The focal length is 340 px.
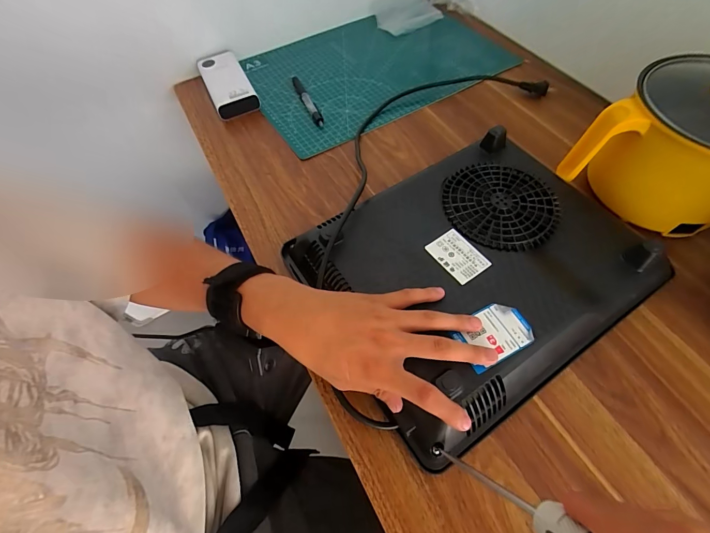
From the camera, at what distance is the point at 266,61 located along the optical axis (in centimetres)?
65.2

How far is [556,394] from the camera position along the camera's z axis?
32.7 cm

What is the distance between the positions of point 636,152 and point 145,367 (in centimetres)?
54.5

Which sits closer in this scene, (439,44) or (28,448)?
(28,448)

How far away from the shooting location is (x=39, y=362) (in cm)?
23.0

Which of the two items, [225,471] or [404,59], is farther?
[404,59]

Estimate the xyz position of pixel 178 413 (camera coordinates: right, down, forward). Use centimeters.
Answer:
(-16.7, 14.0, 32.7)

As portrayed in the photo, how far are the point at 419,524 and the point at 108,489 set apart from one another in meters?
0.23

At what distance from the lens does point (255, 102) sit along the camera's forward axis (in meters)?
0.55

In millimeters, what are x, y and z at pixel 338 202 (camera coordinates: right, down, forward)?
(-22, -86, 461)

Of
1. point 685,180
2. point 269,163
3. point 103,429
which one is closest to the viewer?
point 103,429

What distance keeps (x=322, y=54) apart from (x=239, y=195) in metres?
0.36

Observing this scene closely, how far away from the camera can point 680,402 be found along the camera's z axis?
1.054ft

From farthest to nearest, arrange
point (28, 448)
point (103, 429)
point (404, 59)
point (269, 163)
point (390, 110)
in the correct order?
point (404, 59)
point (390, 110)
point (269, 163)
point (103, 429)
point (28, 448)

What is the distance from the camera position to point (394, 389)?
0.26 m

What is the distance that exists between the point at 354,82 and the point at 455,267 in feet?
1.37

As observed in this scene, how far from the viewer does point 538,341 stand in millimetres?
296

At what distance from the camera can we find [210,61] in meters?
0.59

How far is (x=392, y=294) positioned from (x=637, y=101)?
0.34m

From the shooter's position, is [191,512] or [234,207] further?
[234,207]

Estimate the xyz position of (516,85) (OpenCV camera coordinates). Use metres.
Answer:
(0.263, -0.294, 0.559)

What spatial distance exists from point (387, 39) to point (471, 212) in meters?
0.49

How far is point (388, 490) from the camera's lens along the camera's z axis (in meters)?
0.29
